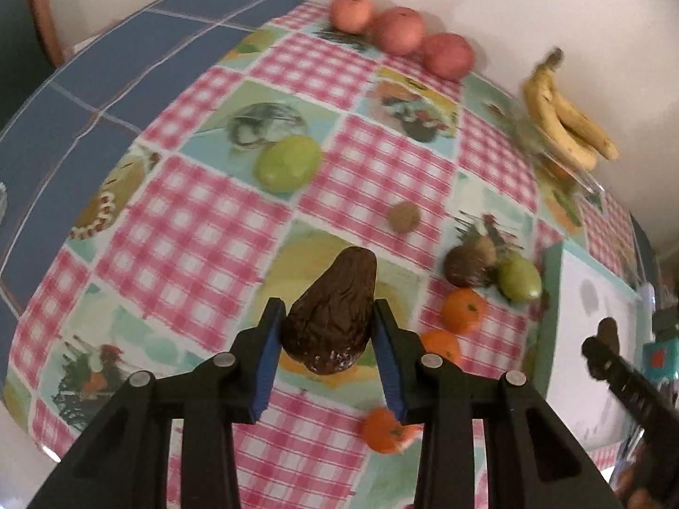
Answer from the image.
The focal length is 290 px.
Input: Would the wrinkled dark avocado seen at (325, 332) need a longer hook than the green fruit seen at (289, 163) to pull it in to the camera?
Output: No
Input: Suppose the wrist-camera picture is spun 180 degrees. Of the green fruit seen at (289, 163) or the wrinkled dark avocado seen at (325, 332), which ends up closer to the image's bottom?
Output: The green fruit
